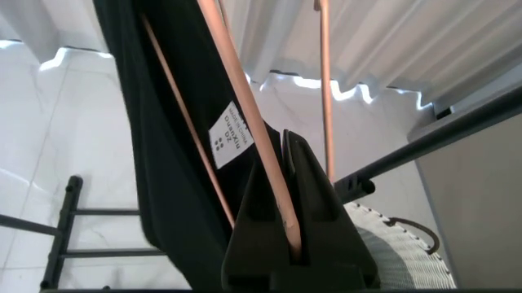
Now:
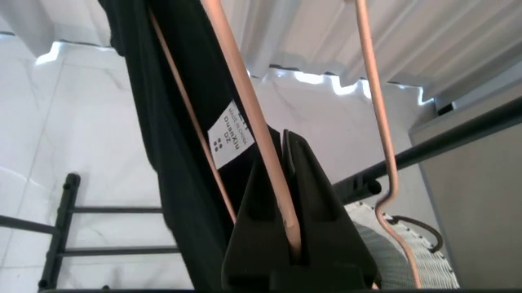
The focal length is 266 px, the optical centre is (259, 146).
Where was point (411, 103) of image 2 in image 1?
[410, 108]
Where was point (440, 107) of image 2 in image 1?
[439, 112]
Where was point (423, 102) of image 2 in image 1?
[422, 106]
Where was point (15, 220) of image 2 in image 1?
[19, 220]
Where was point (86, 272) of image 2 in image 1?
[87, 273]
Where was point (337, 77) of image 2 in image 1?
[336, 82]
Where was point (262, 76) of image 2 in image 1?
[262, 82]
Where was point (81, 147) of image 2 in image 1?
[84, 150]
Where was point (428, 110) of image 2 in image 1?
[427, 114]
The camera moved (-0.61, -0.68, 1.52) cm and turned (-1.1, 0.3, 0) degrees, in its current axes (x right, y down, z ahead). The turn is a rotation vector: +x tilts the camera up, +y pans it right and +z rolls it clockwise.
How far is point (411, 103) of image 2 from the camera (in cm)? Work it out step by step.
In image 1: (410, 108)
Lens distortion: small
Without the rotation = (410, 108) rotated by (1.1, -0.3, 0) degrees = (409, 103)
Disparity in x = 409 - 411 = -2 px, too small to triangulate
Depth ≈ 152.0 cm
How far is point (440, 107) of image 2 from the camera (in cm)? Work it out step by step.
In image 1: (439, 112)
Lens distortion: small
Without the rotation = (439, 112) rotated by (1.1, -0.3, 0) degrees = (437, 107)
Disparity in x = 437 - 440 = -3 px, too small to triangulate
Depth ≈ 148.5 cm
